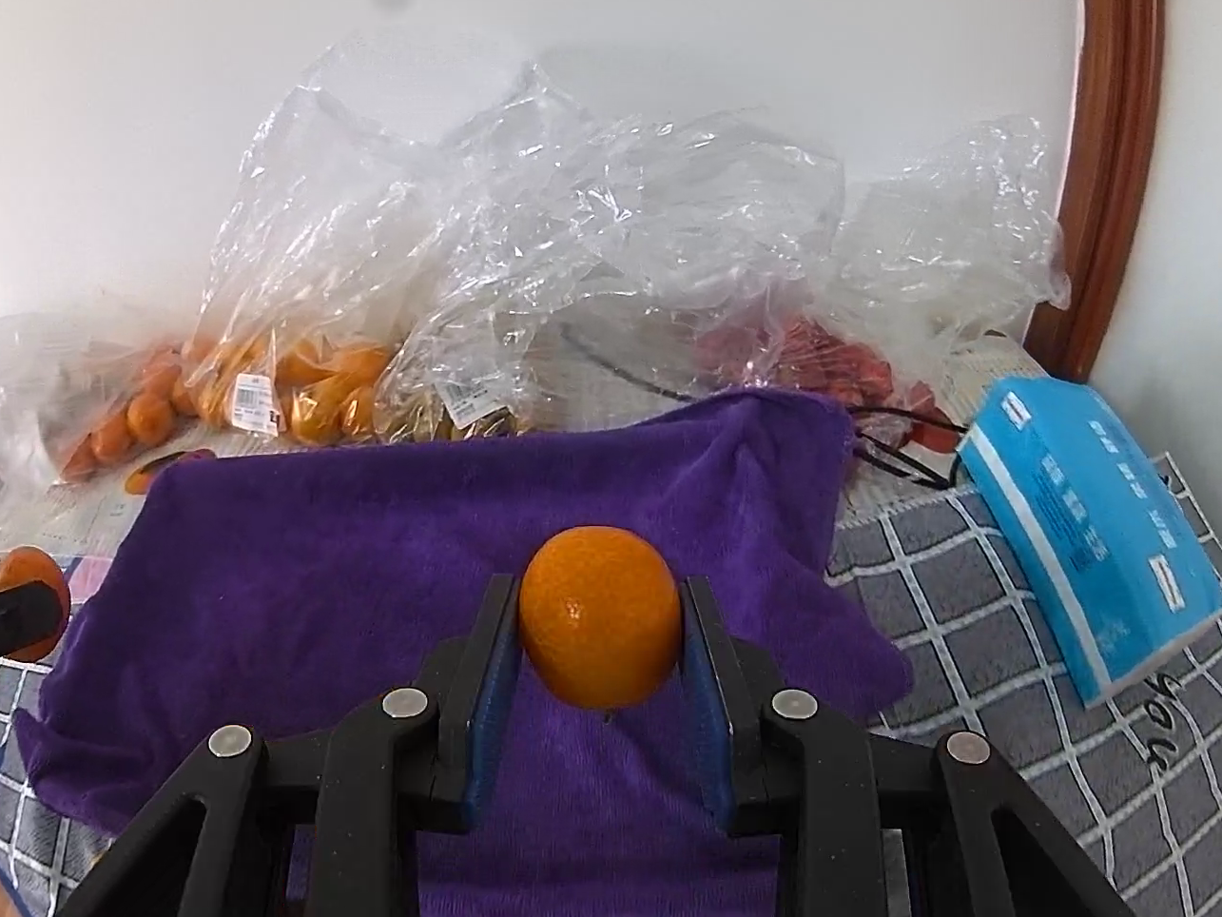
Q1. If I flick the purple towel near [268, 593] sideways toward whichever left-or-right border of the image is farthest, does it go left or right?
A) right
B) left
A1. A)

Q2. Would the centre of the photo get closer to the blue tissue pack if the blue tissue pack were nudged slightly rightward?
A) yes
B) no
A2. B)

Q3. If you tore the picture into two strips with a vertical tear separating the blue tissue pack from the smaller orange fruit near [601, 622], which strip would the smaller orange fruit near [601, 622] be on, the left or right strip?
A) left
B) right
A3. A)

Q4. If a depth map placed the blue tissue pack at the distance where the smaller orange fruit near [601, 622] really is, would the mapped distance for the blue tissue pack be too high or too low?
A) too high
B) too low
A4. B)

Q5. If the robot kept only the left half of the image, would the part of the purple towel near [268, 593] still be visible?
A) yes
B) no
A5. A)

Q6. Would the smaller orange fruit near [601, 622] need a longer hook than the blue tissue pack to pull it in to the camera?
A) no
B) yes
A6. A)

